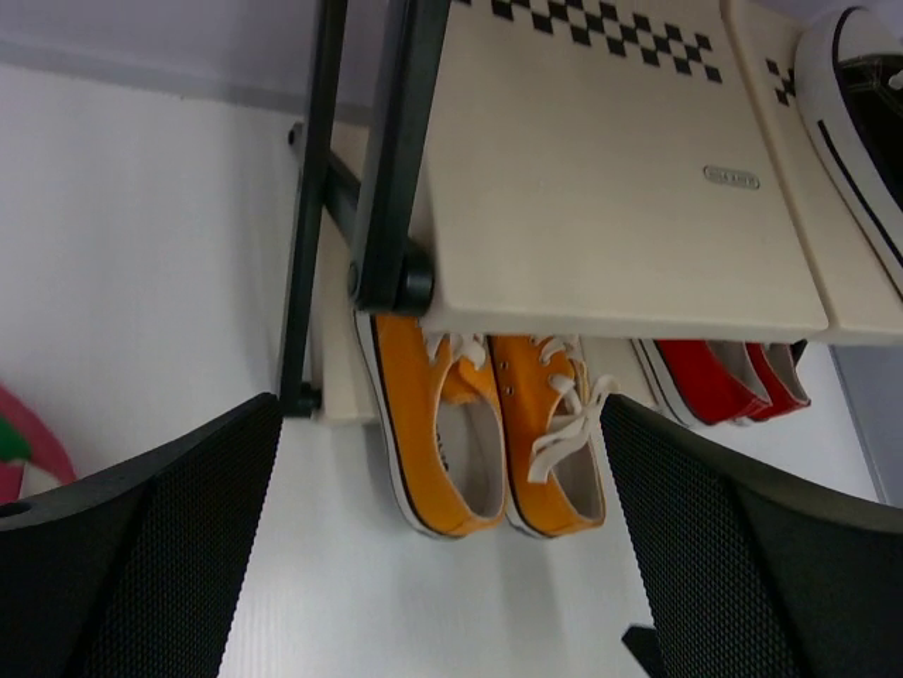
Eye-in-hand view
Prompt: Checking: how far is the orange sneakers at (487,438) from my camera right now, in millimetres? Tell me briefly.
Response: Close to 359 mm.

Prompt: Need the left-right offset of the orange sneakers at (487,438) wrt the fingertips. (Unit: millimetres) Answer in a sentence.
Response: That's 27 mm right.

